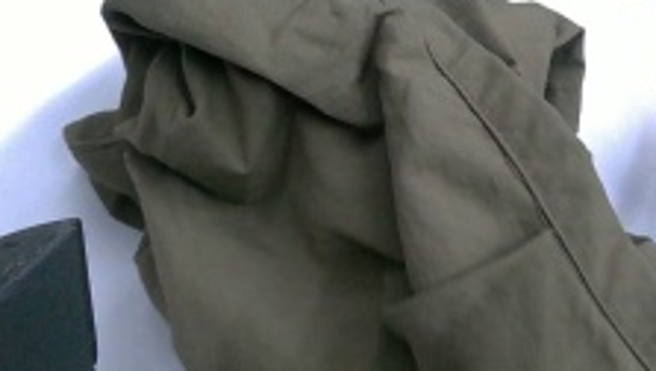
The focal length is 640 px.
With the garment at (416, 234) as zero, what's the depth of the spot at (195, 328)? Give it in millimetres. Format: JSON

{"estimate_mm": 26}

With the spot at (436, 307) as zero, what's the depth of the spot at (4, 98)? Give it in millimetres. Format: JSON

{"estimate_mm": 163}

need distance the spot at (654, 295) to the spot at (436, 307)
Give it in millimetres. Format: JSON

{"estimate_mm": 50}

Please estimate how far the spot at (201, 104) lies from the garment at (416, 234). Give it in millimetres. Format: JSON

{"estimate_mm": 65}

